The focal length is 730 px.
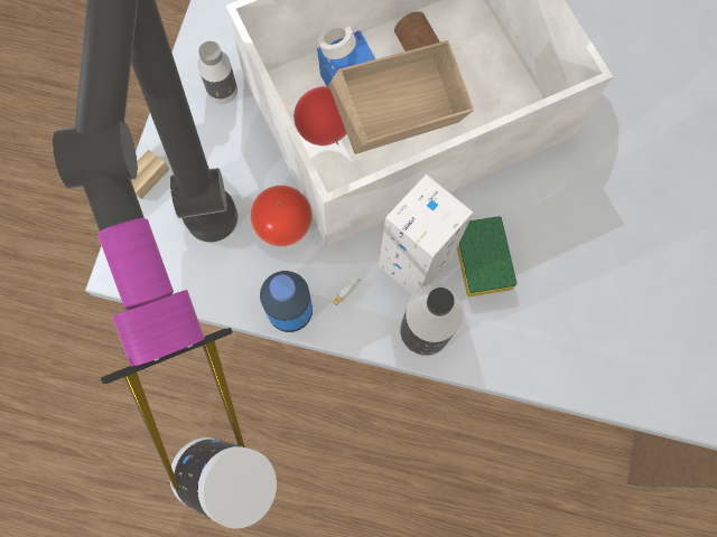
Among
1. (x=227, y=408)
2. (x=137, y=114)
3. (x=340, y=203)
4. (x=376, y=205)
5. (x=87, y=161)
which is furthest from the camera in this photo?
(x=137, y=114)

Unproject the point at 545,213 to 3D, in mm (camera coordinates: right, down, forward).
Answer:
(267, -79, 1047)

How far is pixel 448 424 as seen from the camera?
1742mm

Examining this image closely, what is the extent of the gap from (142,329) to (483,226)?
0.513 meters

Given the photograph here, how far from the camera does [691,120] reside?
1.091m

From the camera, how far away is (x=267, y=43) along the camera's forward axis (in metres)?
1.035

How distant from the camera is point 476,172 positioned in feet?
3.366

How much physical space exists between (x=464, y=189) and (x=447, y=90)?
14.7 centimetres

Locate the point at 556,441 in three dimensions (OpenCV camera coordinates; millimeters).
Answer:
(469, 411, 1735)

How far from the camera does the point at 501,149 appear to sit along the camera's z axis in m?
0.980

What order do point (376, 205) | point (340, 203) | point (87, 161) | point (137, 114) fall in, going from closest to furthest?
point (87, 161) < point (340, 203) < point (376, 205) < point (137, 114)

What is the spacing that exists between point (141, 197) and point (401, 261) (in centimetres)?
39.3

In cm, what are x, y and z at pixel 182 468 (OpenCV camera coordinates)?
(-16.9, 19.1, 69.9)

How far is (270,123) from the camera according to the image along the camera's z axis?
1.037m

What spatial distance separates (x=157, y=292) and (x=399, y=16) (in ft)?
2.147

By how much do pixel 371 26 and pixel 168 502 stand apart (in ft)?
3.829

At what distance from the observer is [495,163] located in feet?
3.373

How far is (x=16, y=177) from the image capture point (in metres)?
1.901

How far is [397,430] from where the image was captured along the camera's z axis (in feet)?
5.699

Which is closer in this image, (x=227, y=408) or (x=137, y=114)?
(x=227, y=408)

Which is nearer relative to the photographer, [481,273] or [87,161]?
[87,161]

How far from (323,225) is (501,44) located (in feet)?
1.378

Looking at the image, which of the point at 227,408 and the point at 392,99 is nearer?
the point at 227,408
